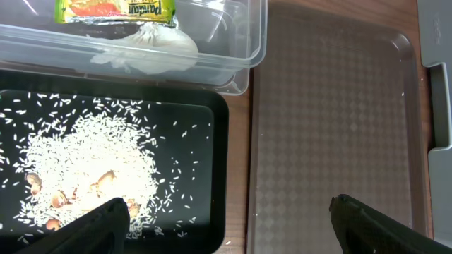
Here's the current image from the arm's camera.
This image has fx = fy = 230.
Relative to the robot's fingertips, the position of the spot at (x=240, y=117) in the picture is higher.
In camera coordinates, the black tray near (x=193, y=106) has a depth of 12.0 in.
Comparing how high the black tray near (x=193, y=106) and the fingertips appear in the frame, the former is higher.
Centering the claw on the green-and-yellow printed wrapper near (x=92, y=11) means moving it 6.3 in left and 3.0 in up.
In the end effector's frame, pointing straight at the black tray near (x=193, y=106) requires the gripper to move down.
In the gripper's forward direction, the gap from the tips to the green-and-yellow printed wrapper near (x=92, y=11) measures 9.0 in.
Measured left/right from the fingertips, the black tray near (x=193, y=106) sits 1.8 in left.
